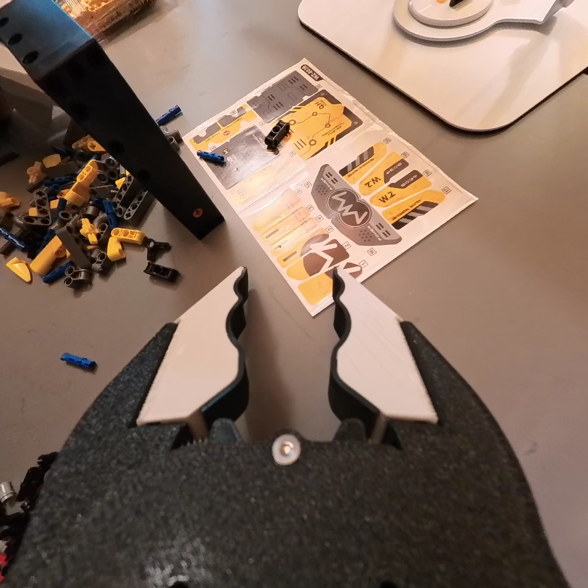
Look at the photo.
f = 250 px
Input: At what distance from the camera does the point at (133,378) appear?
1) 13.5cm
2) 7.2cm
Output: 2
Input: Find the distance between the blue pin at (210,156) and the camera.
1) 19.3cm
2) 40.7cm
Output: 1
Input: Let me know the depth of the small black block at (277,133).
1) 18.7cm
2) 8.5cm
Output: 1
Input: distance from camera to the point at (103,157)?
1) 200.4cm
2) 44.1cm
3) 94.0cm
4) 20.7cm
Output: 4
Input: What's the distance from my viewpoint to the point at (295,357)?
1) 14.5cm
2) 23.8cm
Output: 1
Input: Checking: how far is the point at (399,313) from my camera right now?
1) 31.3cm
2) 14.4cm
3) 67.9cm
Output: 2
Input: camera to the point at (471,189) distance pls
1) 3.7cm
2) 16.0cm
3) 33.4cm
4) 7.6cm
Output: 2
